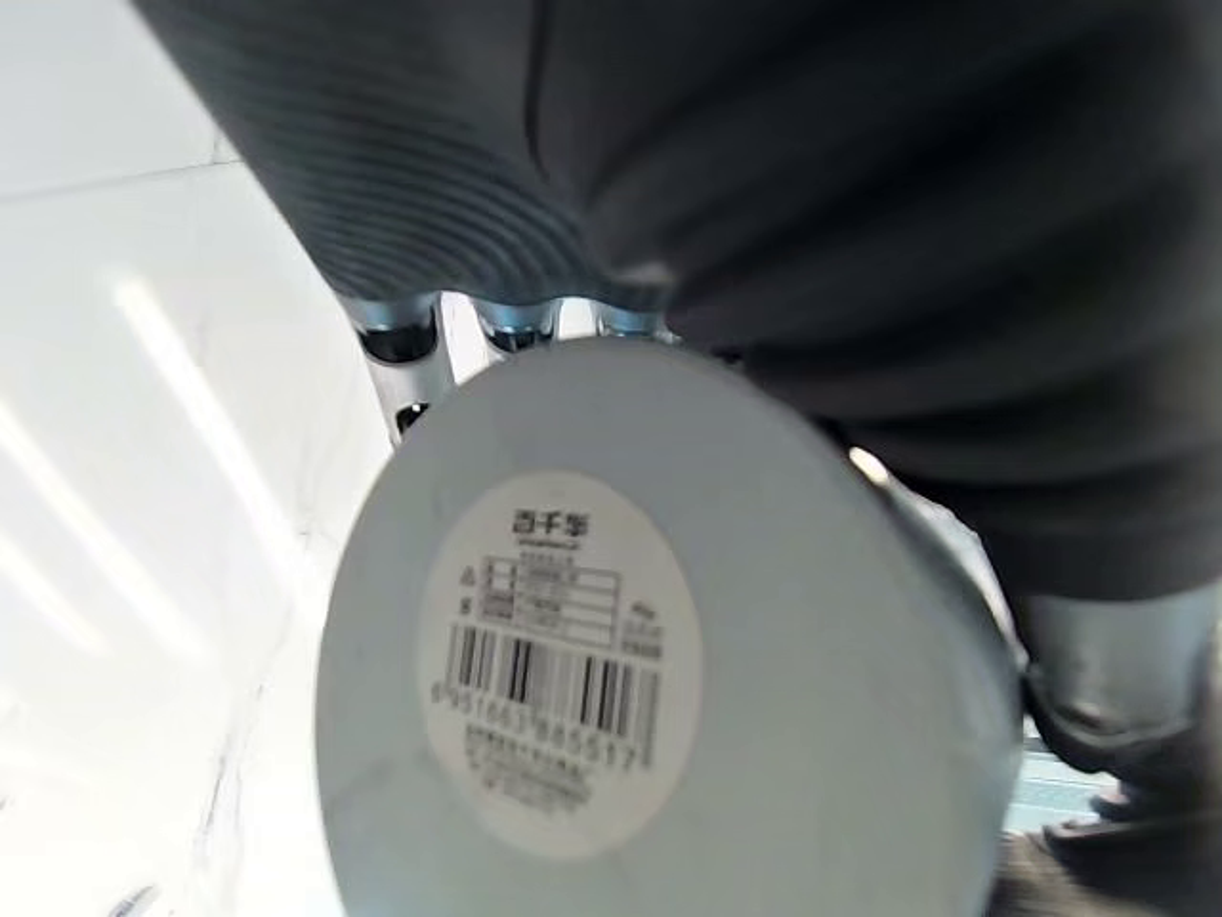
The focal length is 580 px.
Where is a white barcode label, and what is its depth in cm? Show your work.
Position in the image: (562, 660)
Opposite edges: (560, 472), (560, 858)
Size in the image = 858 - 472 = 386 px
True size ≈ 4.9 cm
Distance = focal length × true size / size in the image = 580 × 4.9 / 386 = 7.4 cm
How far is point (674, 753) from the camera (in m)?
0.071
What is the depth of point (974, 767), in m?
0.061
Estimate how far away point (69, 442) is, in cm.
46.8
